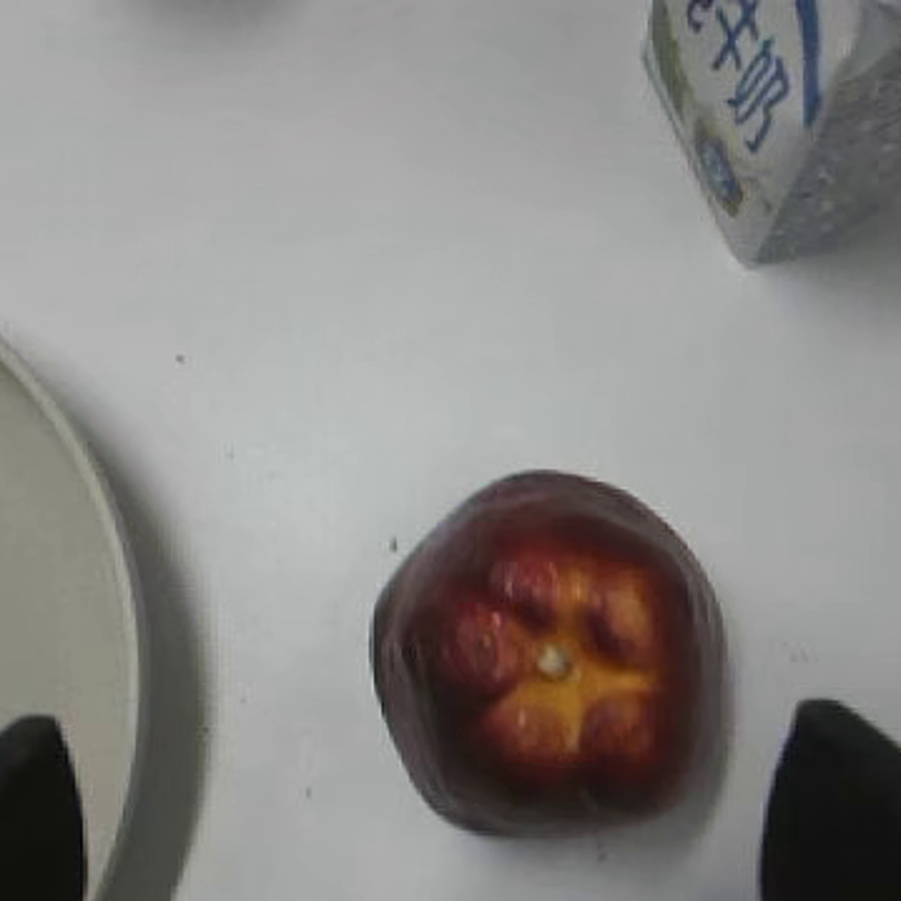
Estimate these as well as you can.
### Would the hand remain short of the apple @ <555, 653> following a 0.1 meters forward move along its axis? Reply YES or NO.
NO

### Estimate how far the apple @ <555, 653> sits to the left or right of the gripper tips. [meters] Use signs: + is left.
-0.021

